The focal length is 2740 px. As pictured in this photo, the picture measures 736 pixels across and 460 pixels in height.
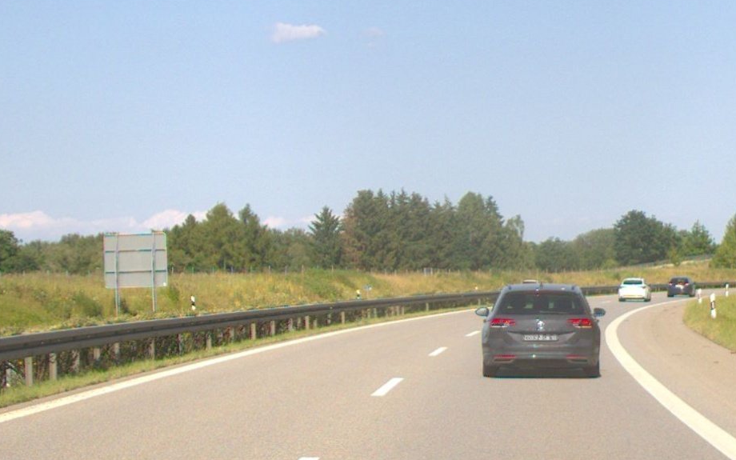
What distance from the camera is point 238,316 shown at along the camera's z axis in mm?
56303

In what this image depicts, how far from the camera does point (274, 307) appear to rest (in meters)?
62.1

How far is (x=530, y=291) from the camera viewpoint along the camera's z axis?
3943 cm

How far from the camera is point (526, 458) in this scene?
22598 millimetres
